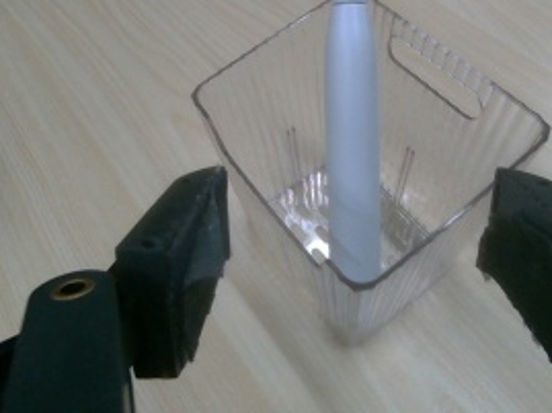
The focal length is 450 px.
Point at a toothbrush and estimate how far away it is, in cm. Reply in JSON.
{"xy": [353, 126], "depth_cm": 18.8}
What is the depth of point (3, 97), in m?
0.33
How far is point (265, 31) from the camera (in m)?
0.37
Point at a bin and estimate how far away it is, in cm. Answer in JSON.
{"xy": [456, 188], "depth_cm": 21.6}
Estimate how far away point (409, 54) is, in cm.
20.9
